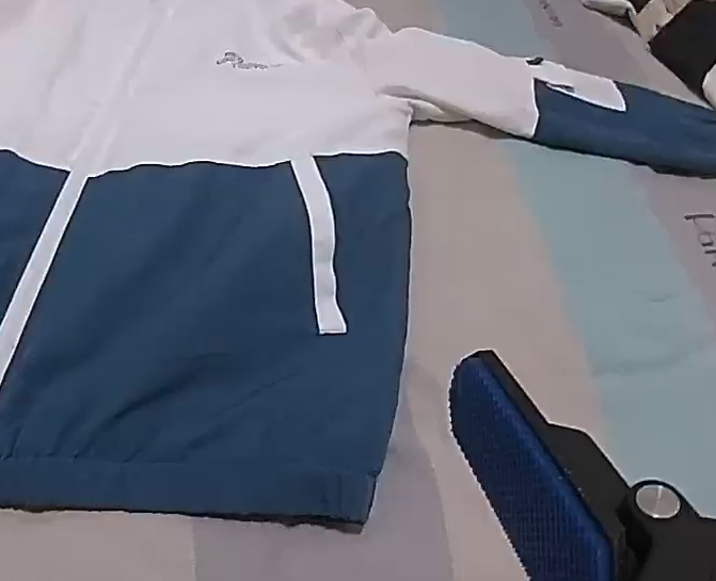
pixel (28, 417) distance from viewpoint - 33.0 centimetres.
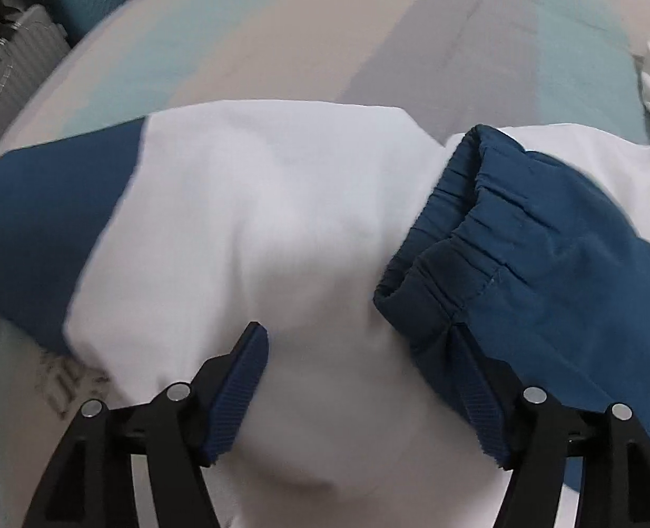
pixel (449, 228) distance from viewpoint - 12.0 centimetres.
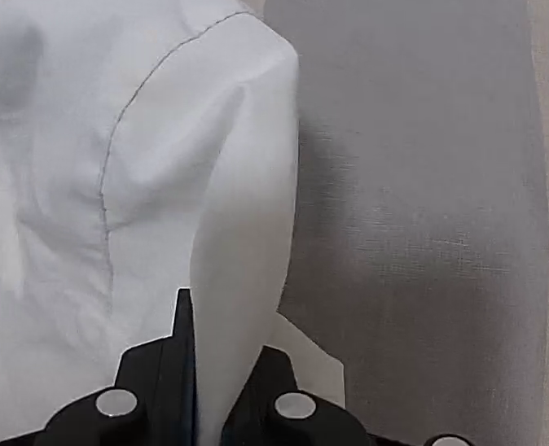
pixel (309, 175) distance from viewpoint - 20.1 centimetres.
